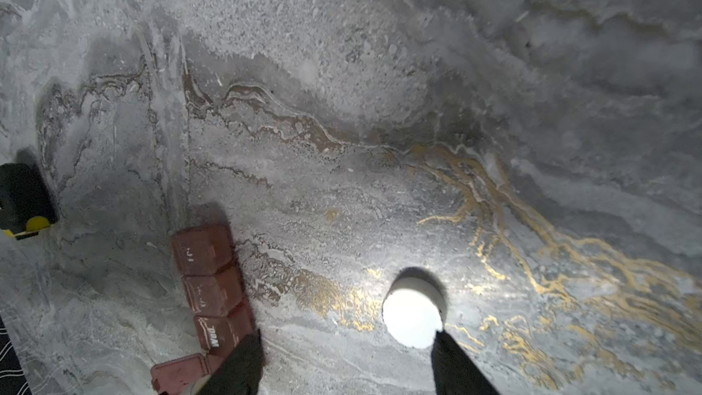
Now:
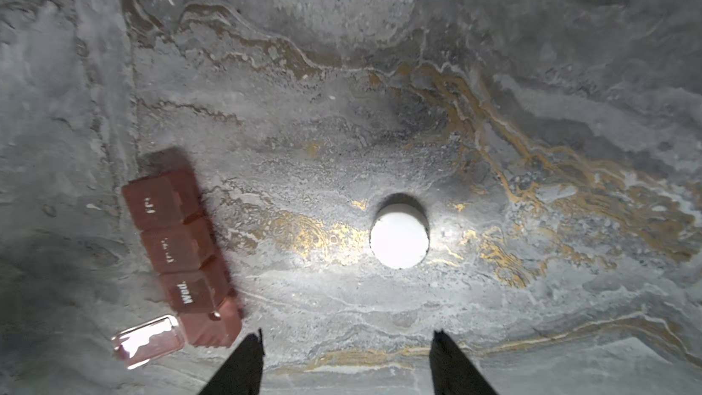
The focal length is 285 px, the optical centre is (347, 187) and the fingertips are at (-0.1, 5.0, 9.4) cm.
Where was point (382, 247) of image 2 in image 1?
[394, 321]
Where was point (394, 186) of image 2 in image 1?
[409, 260]
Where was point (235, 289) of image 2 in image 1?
[259, 336]
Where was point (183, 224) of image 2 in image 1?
[215, 275]
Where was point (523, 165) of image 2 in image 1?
[549, 255]
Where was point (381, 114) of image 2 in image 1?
[396, 189]
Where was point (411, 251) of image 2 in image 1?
[424, 330]
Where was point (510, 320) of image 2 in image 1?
out of view
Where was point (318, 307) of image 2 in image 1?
[334, 369]
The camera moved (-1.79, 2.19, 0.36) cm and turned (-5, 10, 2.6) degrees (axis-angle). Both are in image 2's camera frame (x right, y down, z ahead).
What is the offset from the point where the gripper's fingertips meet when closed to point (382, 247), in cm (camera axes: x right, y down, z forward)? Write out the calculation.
In image 1: (394, 321)
Lens distortion: small, but non-square pixels can throw off triangulation
Estimated depth ≈ 15.2 cm
Right of the camera ≈ 1.9 cm
Down from the camera ≈ 3.0 cm
Offset = (right, down, depth) − fingertips = (1.9, 3.0, 15.2) − (-0.1, 5.0, 9.4) = (2.0, -2.0, 5.8) cm
Is that point where the fingertips would close? no
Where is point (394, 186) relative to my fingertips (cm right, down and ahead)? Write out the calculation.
In image 1: (409, 260)
Lens distortion: small, but non-square pixels can throw off triangulation
Estimated depth ≈ 15.3 cm
Right of the camera = (x − centre x) × depth ÷ focal length = (394 − 347) × 15.3 ÷ 285 = 2.5 cm
Down from the camera = (y − centre y) × depth ÷ focal length = (186 − 187) × 15.3 ÷ 285 = -0.1 cm
Offset = (right, down, depth) − fingertips = (2.5, -0.1, 15.3) − (-0.1, 5.0, 9.4) = (2.6, -5.1, 5.9) cm
Is that point where the fingertips would close? no
